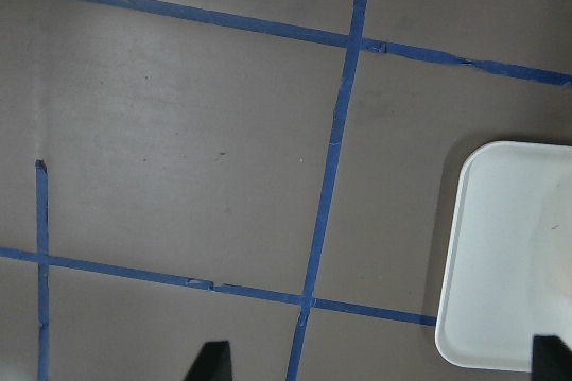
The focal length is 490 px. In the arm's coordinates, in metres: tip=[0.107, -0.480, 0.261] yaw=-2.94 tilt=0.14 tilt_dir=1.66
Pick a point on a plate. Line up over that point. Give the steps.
Plate: pixel (524, 192)
Going straight down, the gripper lands at: (360, 162)
Gap right in the picture ≈ 0.141 m
Gap up in the picture ≈ -0.030 m
Picture right, in the arm's axes = (cos(yaw), sin(yaw)) = (cos(-2.94), sin(-2.94)) = (-0.980, -0.200)
Picture up, in the arm's axes = (-sin(yaw), cos(yaw)) = (0.200, -0.980)
Move = gap right · picture right + gap up · picture up = 0.141 · (-0.980, -0.200) + (-0.030) · (0.200, -0.980) = (-0.144, 0.001) m
Goal = tip + move = (0.107, -0.480) + (-0.144, 0.001) = (-0.037, -0.479) m
Distance to move = √((-0.144)² + 0.001²) = 0.144 m
Already lined up (within 0.02 m)? 0.144 ≥ 0.02, so no
